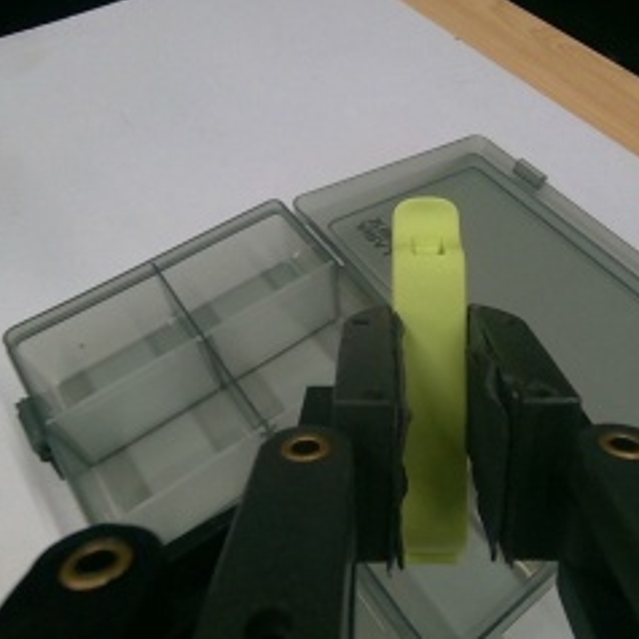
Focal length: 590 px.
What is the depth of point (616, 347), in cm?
26.7
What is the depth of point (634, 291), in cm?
28.6
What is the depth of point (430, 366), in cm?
8.8
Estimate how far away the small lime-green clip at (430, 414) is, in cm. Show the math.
Real span ≈ 5.6 cm
Endpoints: (428, 199), (432, 562)
Span in the image = √((432 − 428)² + (562 − 199)²) = 363 px
Distance = focal length × real span / span in the image = 590 × 5.6 / 363 = 9.1 cm
